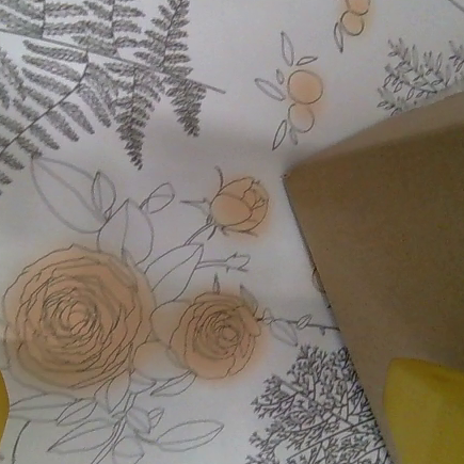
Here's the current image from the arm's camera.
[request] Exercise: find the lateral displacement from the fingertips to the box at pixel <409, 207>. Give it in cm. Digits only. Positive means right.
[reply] 4.5
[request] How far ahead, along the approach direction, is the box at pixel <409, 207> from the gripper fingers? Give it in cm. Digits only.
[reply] 1.1
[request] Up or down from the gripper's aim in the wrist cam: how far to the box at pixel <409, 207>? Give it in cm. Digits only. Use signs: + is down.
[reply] -3.9
